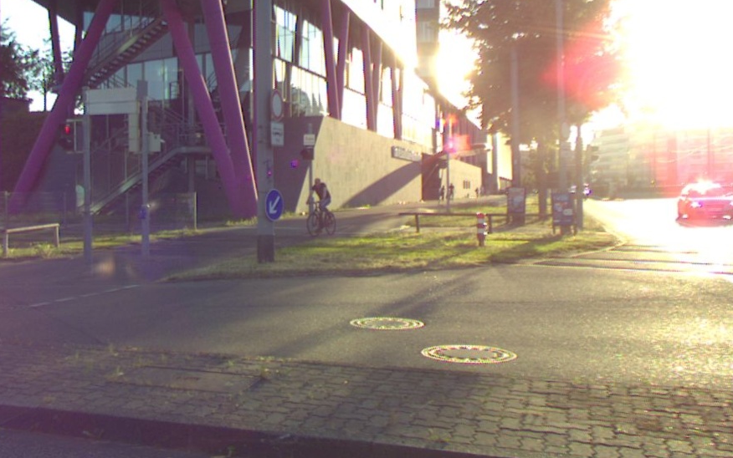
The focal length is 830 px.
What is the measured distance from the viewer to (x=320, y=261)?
1546cm

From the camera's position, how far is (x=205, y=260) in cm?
1719

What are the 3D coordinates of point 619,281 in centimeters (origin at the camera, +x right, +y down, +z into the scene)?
(323, 65, 1203)

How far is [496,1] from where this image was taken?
112ft

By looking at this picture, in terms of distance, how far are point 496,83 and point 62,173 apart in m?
24.4

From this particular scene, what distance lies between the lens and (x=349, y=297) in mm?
10544

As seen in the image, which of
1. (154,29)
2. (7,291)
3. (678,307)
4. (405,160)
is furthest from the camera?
(405,160)

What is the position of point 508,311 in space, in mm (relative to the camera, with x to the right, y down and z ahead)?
(1402, 817, 9202)

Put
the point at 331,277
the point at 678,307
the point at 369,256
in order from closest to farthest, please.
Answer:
the point at 678,307
the point at 331,277
the point at 369,256

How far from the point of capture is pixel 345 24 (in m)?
50.1

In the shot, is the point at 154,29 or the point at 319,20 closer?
the point at 154,29

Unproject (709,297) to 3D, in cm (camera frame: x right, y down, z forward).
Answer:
(364, 70, 1023)

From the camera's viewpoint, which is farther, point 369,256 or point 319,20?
point 319,20

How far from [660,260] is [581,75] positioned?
19.5 metres

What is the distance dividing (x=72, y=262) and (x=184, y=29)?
2063 centimetres

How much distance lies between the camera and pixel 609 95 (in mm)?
34866

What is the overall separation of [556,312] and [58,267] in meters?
10.6

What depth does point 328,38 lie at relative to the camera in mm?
46035

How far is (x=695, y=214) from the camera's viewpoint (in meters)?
39.2

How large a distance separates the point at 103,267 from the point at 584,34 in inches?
815

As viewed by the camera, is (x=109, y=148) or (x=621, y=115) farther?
(x=109, y=148)

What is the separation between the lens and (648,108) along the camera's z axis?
34.0 m

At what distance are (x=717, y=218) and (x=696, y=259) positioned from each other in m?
24.9
